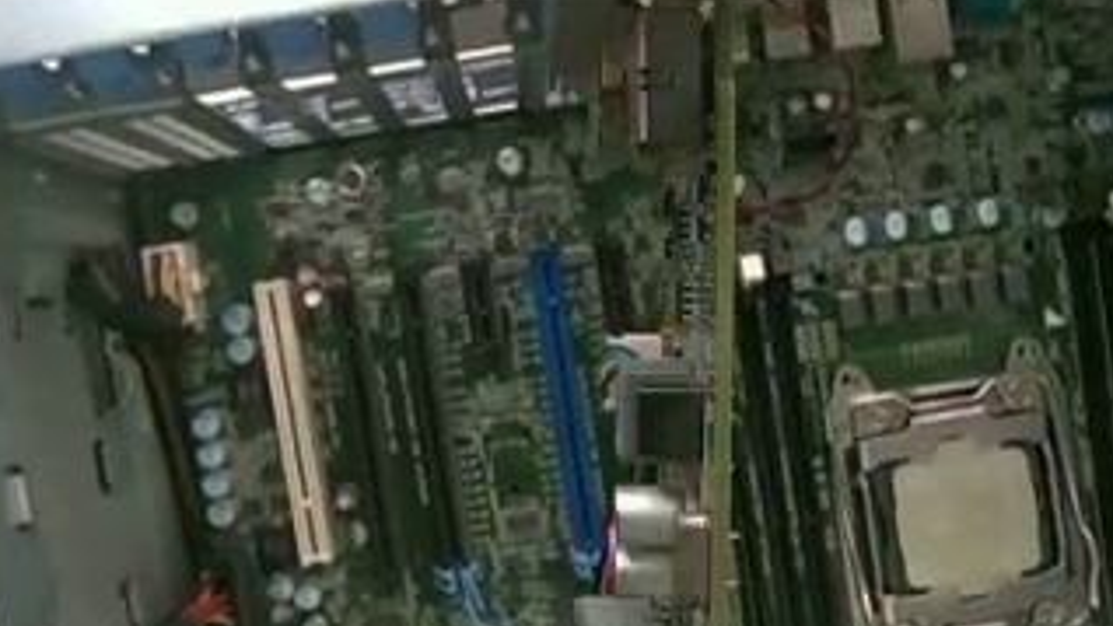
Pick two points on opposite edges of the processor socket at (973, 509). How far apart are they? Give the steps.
Real size ~ 7.5 cm
Endpoints: (842, 531), (1080, 492)
Size in the image = sqrt((1080 - 842)**2 + (531 - 492)**2) = 241 px
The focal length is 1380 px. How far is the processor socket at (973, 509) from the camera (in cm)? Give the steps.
Distance = focal length * real size / size in the image = 1380 * 7.5 / 241 = 42.9 cm
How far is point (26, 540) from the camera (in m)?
0.30
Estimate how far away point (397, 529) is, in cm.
42.5
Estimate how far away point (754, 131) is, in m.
0.42
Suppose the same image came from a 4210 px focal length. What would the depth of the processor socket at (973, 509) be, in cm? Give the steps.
Distance = focal length * real size / size in the image = 4210 * 7.5 / 241 = 131.0 cm
